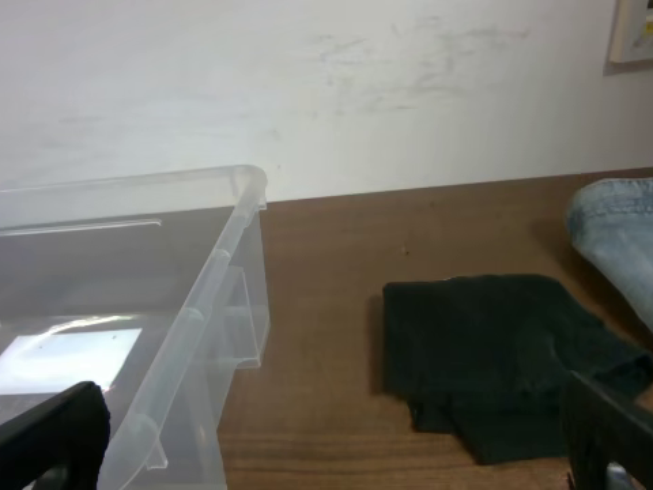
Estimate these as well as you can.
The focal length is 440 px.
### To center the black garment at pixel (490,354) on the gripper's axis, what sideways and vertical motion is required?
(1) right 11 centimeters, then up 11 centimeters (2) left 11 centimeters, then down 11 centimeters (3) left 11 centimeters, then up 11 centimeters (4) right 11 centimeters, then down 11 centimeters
(4)

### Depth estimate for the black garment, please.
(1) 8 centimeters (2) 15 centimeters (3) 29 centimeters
(3)

